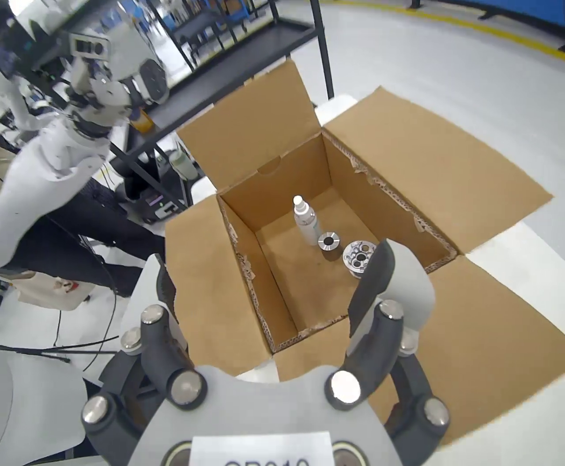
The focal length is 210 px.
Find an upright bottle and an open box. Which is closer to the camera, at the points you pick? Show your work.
Upright bottle: at (304, 217), depth ≈ 36.5 cm
Open box: at (442, 168), depth ≈ 25.6 cm
Compare the depths: 25.6 < 36.5
Closer: open box
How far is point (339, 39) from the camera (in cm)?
202.6
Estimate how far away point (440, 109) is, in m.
1.232
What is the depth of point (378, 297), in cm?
8.1
